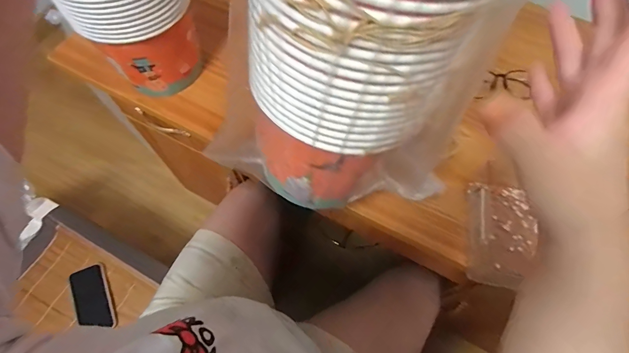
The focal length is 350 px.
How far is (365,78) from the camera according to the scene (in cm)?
22.0

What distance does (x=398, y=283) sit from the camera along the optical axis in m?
0.708

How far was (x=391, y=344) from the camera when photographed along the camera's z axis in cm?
65.5

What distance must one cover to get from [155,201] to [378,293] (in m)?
0.965

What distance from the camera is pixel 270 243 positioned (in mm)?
874

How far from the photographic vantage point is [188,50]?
0.546m

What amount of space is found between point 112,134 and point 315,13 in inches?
47.68

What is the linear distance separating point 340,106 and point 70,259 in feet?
2.694

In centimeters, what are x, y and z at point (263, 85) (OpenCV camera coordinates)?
(-3.8, -6.9, 26.4)

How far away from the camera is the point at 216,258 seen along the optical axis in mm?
671

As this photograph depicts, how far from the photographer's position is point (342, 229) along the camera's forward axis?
124.1cm

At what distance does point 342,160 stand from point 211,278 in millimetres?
470

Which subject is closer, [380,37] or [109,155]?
[380,37]

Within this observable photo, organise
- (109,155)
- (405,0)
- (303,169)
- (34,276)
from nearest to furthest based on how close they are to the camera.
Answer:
(405,0) → (303,169) → (34,276) → (109,155)

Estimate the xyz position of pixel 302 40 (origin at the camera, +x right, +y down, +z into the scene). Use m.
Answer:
(-0.008, -0.082, 0.211)

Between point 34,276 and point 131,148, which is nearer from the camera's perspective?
point 34,276

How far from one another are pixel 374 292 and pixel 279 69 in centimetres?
58.6

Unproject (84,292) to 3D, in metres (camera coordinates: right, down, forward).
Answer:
(-0.502, 0.255, 0.765)

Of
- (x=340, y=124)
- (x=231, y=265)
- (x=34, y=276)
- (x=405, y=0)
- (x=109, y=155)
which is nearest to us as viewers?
(x=405, y=0)

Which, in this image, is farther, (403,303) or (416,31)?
(403,303)

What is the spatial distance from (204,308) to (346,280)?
2.366ft

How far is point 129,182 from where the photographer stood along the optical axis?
127.3 centimetres

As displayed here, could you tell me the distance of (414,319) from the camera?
664 millimetres
